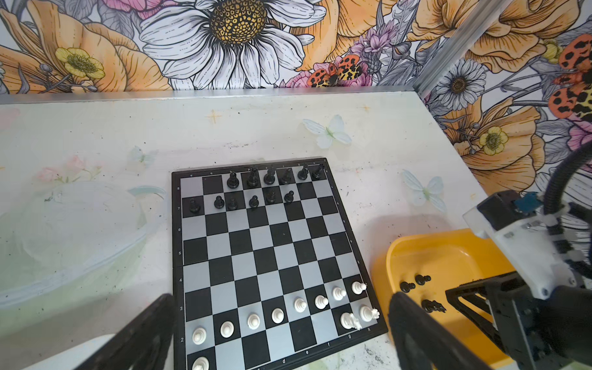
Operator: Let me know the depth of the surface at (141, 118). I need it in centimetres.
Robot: 39.8cm
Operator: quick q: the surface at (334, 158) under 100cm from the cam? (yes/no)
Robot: Yes
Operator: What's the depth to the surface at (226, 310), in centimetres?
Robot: 28.4cm
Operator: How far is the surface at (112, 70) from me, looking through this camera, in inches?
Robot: 15.6in
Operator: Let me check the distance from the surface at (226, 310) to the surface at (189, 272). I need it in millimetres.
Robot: 70mm
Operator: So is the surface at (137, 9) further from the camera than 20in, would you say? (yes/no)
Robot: No
